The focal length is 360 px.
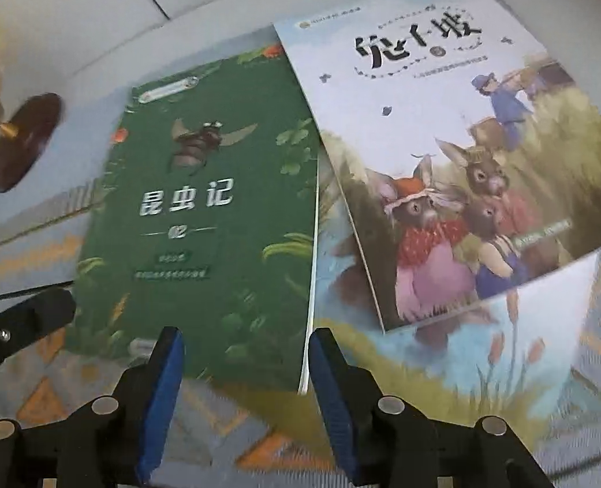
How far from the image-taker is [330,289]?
0.521 ft

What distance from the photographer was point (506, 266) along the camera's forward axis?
0.138 meters

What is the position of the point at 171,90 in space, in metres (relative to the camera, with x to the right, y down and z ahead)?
(-0.097, -0.121, 0.247)

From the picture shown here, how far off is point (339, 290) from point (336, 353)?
60 mm

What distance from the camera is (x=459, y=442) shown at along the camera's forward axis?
6.7 cm

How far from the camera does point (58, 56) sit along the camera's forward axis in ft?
0.993

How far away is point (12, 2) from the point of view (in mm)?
213

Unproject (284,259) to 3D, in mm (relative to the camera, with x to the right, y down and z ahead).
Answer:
(-8, 7, 167)

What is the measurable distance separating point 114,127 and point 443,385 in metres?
0.295

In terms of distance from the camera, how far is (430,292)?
14.5 cm

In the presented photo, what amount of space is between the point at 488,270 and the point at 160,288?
165 mm

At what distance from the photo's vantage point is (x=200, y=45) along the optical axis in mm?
264

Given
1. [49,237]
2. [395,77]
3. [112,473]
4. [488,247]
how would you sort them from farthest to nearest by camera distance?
1. [49,237]
2. [395,77]
3. [488,247]
4. [112,473]

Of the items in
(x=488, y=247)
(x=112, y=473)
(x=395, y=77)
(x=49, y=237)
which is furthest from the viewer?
(x=49, y=237)

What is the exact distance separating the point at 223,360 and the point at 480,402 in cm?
11.8

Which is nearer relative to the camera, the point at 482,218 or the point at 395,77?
the point at 482,218

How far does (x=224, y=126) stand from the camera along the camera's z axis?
21.0 cm

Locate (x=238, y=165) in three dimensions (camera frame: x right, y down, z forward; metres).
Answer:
(-0.034, -0.044, 0.194)

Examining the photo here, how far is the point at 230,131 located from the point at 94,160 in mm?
132

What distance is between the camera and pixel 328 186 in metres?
0.178

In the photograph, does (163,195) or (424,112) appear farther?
(163,195)

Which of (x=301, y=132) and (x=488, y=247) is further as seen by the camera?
(x=301, y=132)

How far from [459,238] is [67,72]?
1.457 ft
